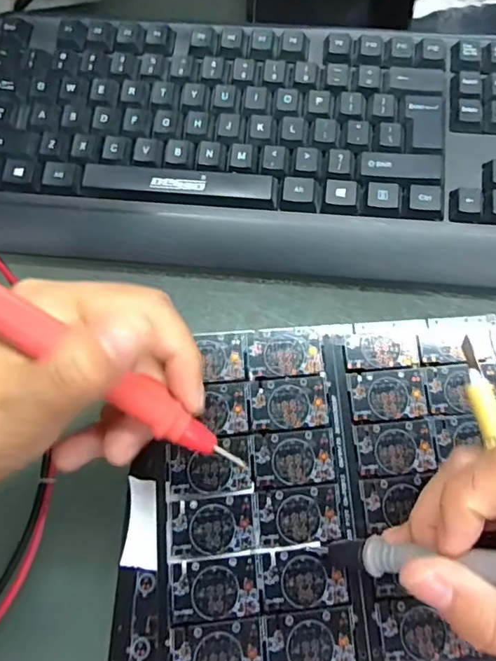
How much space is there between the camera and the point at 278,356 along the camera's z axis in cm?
24.9

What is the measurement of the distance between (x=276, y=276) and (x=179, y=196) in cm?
7.4

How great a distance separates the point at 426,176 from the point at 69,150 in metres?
0.212

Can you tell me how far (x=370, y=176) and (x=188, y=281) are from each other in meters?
0.125

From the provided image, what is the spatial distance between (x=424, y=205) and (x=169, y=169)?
0.493 ft

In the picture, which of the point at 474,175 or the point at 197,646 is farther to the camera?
the point at 474,175

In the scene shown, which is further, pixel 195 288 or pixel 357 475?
pixel 195 288

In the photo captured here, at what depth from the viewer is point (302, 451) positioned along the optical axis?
23.9cm

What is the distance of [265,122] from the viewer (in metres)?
0.304

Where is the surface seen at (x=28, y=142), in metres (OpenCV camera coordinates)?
(-0.132, -0.115, 0.320)

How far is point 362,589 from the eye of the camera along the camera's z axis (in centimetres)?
22.6

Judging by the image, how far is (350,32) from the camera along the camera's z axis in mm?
309

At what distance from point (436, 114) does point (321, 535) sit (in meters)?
0.239

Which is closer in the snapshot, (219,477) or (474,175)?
(219,477)

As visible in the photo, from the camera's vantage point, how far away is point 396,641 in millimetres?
220

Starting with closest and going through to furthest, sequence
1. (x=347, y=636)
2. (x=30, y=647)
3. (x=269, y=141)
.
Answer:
1. (x=347, y=636)
2. (x=30, y=647)
3. (x=269, y=141)

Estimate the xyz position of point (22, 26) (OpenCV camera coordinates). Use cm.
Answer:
(-14.6, -19.9, 33.9)

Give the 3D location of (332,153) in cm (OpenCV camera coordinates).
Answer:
(5.0, -10.4, 29.5)

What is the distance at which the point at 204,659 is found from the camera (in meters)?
0.220

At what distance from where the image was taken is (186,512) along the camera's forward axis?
9.21 inches

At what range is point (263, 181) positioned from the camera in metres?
0.299

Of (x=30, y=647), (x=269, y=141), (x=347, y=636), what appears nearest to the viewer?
(x=347, y=636)

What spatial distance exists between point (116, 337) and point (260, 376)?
97 mm
